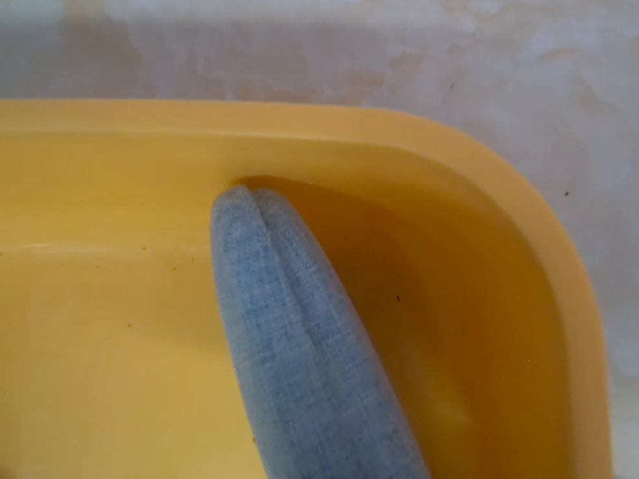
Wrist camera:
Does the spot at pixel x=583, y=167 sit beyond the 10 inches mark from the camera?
No.

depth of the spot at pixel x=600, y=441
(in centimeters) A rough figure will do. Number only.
9

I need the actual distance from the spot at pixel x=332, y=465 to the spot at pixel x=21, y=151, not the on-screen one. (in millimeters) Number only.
112

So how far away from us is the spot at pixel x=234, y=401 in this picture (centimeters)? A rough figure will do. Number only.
16

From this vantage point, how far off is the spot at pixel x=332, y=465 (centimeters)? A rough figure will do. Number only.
10

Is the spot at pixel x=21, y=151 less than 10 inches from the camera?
Yes.

